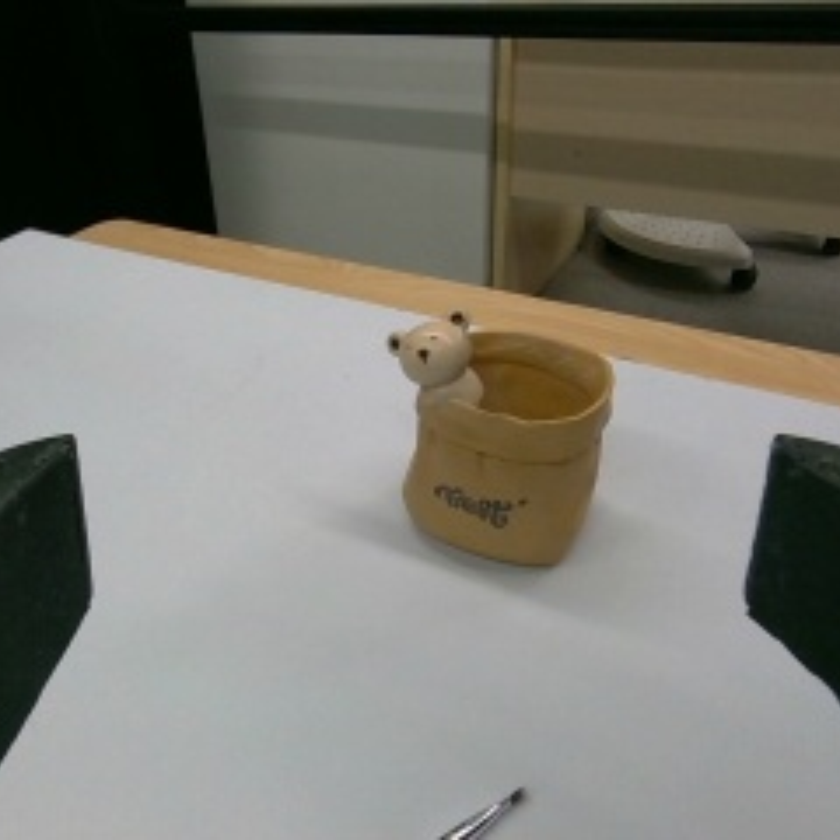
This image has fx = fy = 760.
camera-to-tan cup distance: 293 mm
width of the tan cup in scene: 69 mm
